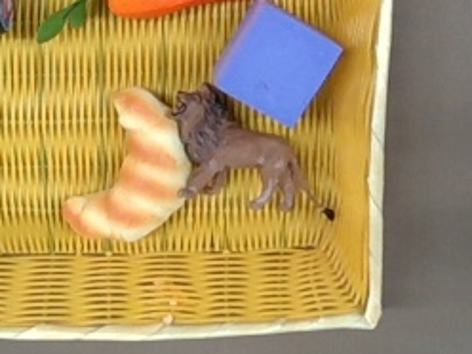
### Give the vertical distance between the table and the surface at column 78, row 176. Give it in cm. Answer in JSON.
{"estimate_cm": 0}

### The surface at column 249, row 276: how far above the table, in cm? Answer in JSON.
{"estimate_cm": 3}

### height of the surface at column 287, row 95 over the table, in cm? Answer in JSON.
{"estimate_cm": 6}

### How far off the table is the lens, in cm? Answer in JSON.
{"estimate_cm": 53}

